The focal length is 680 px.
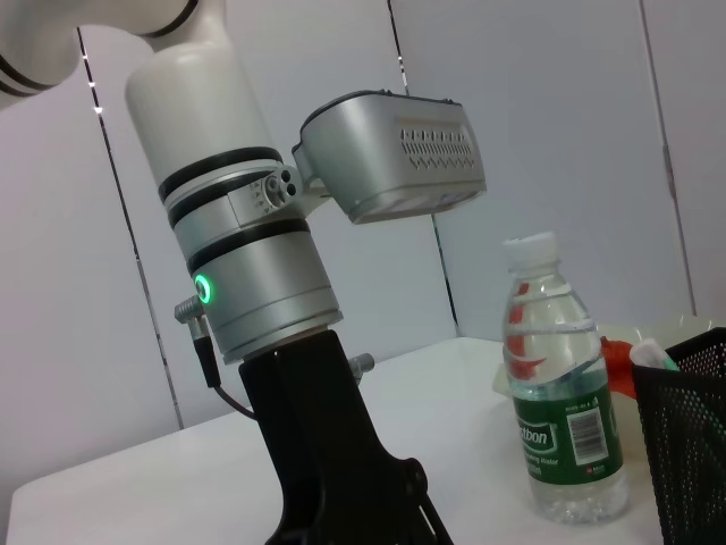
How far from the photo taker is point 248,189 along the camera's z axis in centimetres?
30.7

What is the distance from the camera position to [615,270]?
0.715m

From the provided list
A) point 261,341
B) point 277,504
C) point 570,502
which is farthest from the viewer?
point 277,504

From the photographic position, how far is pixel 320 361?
315 millimetres

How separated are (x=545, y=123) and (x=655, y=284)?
0.684 feet

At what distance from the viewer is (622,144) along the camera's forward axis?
667mm

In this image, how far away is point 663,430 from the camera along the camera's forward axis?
34.7 cm

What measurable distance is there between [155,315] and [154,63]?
596 mm

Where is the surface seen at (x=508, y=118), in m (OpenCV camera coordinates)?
(0.160, -0.180, 0.799)

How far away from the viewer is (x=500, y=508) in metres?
0.471

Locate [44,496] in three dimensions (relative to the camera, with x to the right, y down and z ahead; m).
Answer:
(-0.334, 0.228, 0.710)

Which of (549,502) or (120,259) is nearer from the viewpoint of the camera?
(549,502)

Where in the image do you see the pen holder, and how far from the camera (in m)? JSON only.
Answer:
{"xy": [685, 437], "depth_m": 0.336}

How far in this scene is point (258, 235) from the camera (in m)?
0.310

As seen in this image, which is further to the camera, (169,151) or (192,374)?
(192,374)

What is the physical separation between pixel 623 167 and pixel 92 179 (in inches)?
23.49

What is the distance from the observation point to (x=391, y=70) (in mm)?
954

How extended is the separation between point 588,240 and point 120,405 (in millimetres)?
584
